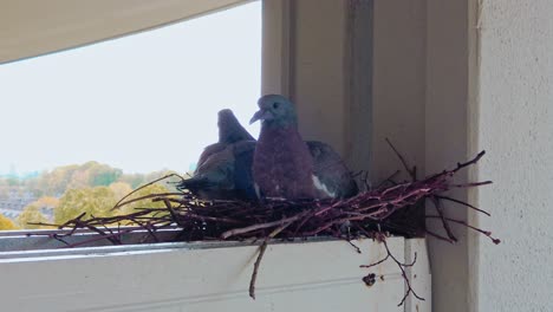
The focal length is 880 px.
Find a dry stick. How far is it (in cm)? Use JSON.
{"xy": [261, 226], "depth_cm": 139.4}
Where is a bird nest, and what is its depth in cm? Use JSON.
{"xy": [297, 215], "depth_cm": 146.2}
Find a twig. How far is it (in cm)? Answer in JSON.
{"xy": [142, 187], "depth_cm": 170.5}
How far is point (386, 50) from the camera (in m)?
1.725
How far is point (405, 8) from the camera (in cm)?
169.5
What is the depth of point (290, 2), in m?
2.005
